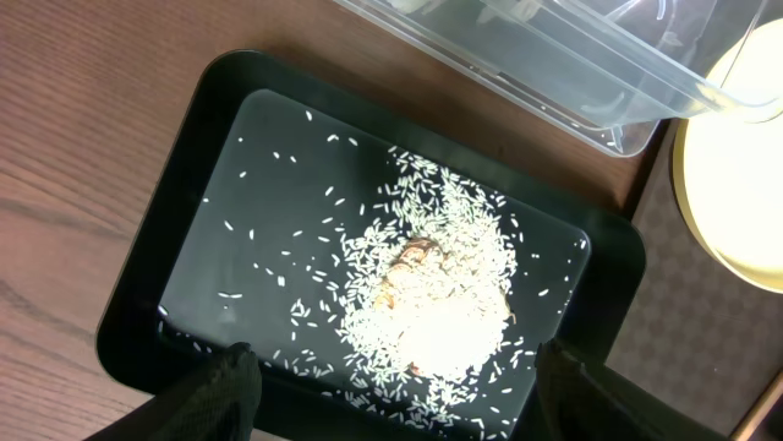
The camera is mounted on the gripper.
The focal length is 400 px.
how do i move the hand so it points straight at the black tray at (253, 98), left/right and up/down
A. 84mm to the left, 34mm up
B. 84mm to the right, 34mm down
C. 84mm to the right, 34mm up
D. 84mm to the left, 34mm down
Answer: A
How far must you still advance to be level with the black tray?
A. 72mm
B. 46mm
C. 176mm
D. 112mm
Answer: C
